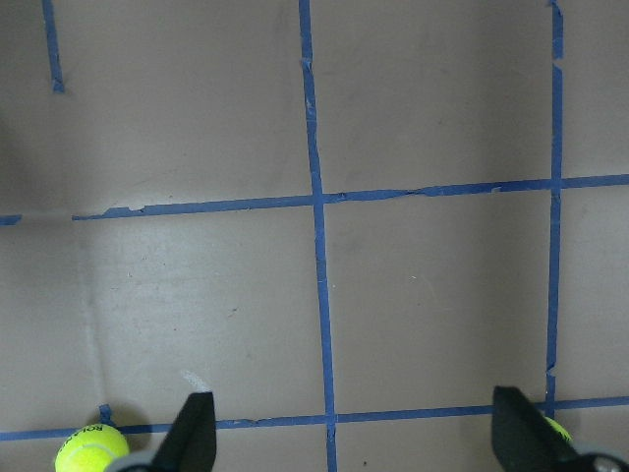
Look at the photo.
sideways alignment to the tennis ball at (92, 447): Left 23.4 cm.
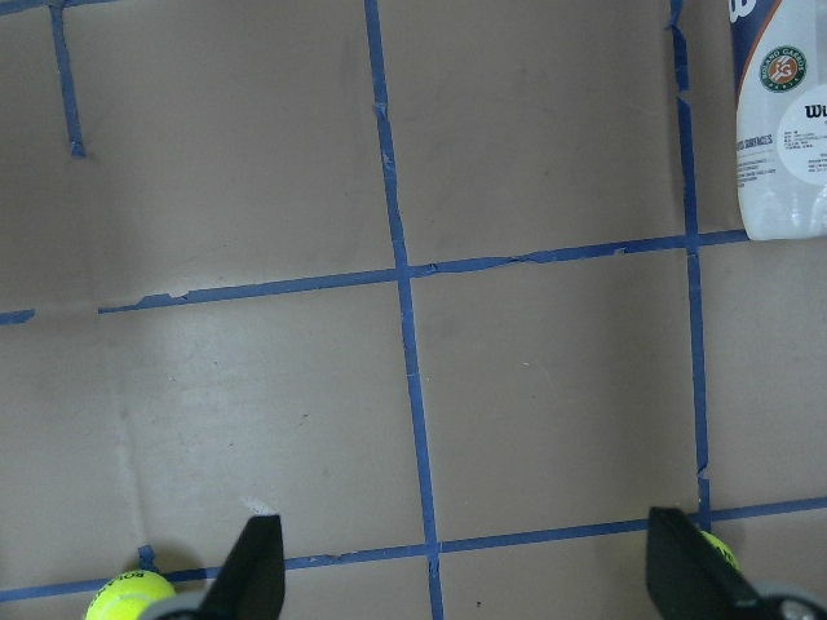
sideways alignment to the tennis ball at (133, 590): Left 23.6 cm.
